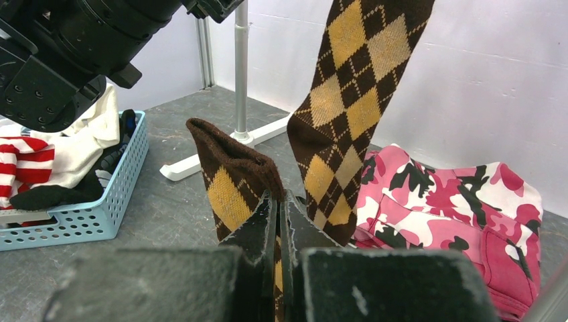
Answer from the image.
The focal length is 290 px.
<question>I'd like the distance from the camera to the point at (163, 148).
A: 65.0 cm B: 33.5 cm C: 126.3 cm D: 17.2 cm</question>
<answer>A</answer>
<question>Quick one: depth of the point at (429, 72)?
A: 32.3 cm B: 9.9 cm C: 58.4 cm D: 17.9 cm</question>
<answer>C</answer>
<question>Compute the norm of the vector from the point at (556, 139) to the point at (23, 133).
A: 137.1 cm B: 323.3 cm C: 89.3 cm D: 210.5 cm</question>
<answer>C</answer>
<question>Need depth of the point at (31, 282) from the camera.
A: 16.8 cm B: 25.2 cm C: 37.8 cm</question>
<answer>C</answer>
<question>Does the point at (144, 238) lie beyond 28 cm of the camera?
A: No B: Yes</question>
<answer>B</answer>
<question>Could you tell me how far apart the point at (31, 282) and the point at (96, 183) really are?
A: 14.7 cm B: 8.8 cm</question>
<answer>A</answer>
